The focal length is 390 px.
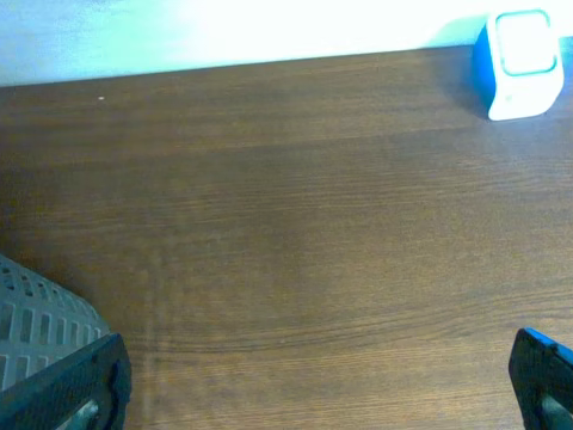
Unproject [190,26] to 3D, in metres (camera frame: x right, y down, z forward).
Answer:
(-0.132, -0.262, 0.552)

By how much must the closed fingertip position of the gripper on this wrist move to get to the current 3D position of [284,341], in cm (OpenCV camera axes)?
(-0.9, 11.2, 35.6)

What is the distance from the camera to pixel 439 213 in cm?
48.4

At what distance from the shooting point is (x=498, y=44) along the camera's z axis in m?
0.476

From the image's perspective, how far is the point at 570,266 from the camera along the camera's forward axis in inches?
17.27

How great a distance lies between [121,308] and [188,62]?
373 mm

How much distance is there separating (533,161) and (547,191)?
46 millimetres

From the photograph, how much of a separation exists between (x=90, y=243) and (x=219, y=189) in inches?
7.05

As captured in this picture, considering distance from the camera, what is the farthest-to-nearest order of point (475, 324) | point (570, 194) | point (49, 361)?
1. point (570, 194)
2. point (475, 324)
3. point (49, 361)

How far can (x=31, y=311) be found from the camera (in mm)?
332

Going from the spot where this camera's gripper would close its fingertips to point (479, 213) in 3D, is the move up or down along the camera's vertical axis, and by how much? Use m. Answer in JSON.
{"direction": "up", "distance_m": 0.036}

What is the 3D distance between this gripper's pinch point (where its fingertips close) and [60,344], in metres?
0.343

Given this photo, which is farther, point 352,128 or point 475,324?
point 352,128

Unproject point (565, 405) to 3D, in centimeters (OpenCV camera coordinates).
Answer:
(5.4, 3.7, 7.0)

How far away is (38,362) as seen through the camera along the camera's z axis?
12.70 inches

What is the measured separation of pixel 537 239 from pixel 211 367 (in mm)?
424

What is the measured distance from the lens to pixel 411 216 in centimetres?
48.7

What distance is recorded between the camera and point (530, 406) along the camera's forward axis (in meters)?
0.082

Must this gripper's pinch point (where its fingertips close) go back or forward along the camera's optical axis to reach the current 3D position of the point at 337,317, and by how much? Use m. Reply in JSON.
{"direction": "forward", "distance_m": 0.358}

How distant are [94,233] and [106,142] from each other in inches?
5.48

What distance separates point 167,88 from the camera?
0.609 metres

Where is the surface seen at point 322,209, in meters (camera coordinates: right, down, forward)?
(0.049, -0.007, 0.506)

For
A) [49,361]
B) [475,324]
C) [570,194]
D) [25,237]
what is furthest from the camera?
[25,237]

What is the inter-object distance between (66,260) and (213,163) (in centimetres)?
22.5

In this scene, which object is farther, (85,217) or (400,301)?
(85,217)

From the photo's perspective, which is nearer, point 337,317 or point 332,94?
point 337,317

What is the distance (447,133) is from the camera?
1.724ft
